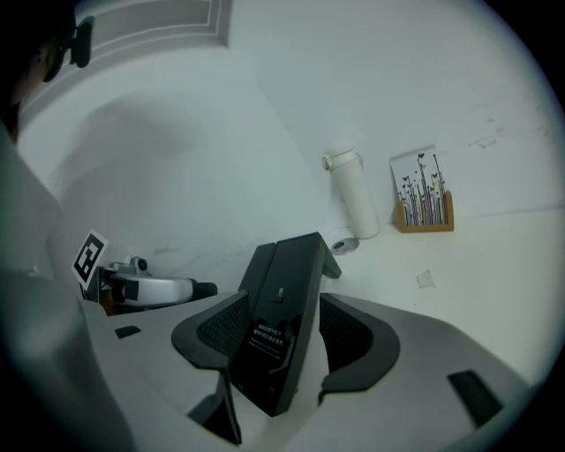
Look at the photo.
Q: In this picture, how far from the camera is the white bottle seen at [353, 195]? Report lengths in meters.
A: 0.244 metres.
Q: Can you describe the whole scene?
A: A gripper with dark finger pads is around a black, box-like object with small white text on it. Behind it, a white bottle and a wooden holder with a patterned card stand on a white surface near a white wall. Another device with a black-and-white square marker is visible on the left.
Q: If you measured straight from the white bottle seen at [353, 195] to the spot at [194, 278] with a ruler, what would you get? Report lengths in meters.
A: 0.341 metres.
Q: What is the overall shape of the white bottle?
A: Tall and cylindrical
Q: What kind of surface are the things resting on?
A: They are on a plain white surface next to a white wall.
